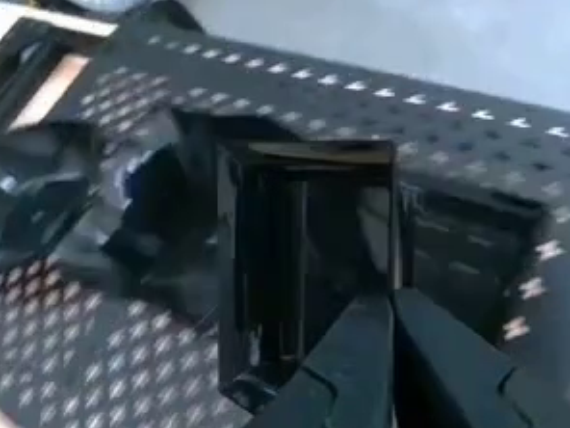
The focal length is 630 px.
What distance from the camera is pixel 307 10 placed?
1.81m

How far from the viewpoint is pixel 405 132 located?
10.63 inches

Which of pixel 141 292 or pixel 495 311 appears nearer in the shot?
pixel 495 311

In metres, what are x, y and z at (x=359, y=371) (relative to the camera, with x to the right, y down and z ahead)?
(0.009, 0.018, 0.073)

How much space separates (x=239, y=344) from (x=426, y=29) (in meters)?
1.57

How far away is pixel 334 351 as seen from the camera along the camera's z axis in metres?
0.08

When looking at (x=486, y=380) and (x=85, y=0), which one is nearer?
(x=486, y=380)

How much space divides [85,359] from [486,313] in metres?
0.17

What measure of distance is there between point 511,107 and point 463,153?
0.03 m

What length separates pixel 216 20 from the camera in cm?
196.0

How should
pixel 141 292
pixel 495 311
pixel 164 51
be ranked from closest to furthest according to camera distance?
pixel 495 311 < pixel 141 292 < pixel 164 51

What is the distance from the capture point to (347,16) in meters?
1.73

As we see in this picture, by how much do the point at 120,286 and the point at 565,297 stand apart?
186 millimetres

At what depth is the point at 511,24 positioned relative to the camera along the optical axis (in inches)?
57.87

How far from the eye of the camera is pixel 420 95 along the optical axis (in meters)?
0.28

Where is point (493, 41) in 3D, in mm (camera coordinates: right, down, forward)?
(507, -418, 1467)

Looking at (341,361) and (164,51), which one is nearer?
(341,361)

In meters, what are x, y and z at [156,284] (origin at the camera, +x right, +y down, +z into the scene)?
(-0.053, 0.029, 0.268)

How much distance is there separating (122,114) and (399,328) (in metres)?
0.30

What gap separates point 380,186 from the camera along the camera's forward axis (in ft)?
0.40

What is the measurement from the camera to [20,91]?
63.5 centimetres

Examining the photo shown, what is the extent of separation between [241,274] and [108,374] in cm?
15.9

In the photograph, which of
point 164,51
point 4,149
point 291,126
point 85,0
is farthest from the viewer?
point 85,0
